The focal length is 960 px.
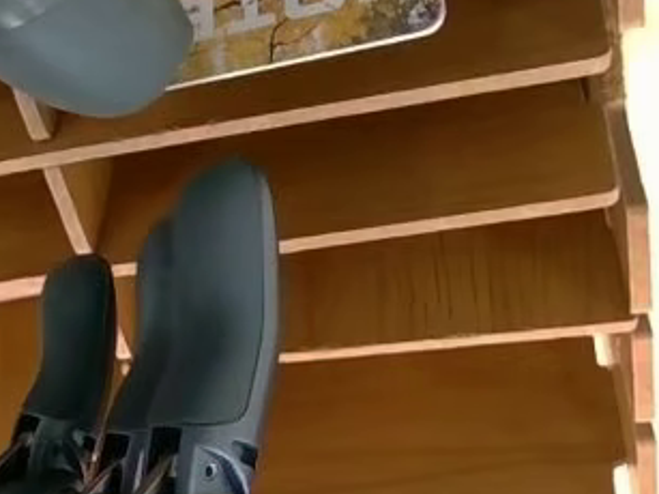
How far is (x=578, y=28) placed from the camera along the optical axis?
0.160m

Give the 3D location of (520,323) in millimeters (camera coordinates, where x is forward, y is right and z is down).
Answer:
(184, 34, 14)

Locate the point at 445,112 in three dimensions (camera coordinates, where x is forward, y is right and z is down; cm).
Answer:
(18.8, 2.1, -2.5)

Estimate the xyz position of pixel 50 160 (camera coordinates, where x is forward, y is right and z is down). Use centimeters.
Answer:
(17.2, -5.1, -1.6)

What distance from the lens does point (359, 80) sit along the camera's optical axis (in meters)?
0.164

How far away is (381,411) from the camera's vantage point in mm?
236

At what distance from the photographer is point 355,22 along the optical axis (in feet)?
0.460

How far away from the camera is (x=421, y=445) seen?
228 millimetres

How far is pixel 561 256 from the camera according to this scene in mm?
192

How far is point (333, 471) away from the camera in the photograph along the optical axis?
0.750 ft

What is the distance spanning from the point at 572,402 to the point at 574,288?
0.050 meters

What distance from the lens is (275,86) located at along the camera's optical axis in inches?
6.56

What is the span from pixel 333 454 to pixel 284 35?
120 millimetres

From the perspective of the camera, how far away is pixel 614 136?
177 millimetres

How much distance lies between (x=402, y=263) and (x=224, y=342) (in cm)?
6.8
